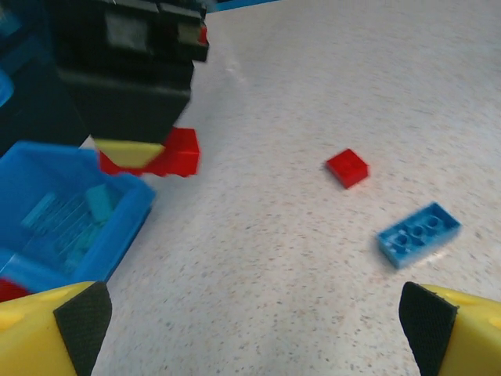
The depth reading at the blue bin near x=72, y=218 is 0.457 m.
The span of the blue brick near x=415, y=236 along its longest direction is 0.067 m.
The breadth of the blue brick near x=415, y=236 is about 0.037 m.
